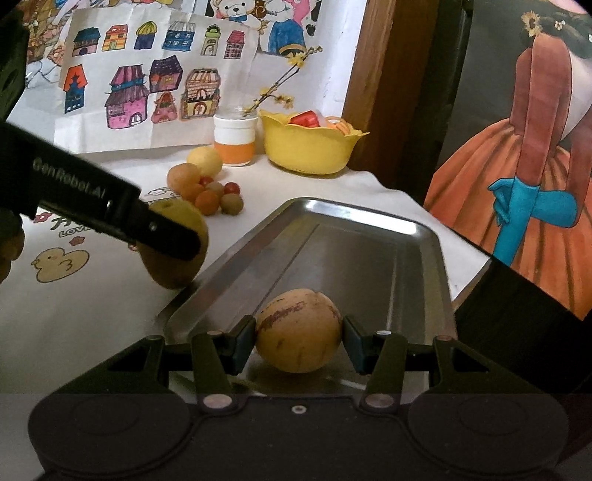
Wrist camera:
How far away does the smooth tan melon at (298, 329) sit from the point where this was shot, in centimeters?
12.4 cm
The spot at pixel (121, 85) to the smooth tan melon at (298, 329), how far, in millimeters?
460 mm
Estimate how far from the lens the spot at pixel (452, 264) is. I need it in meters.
0.331 m
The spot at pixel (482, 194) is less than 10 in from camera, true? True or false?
False
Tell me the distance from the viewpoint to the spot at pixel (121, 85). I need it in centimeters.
31.1 cm
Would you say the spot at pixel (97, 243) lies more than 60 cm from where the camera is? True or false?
False
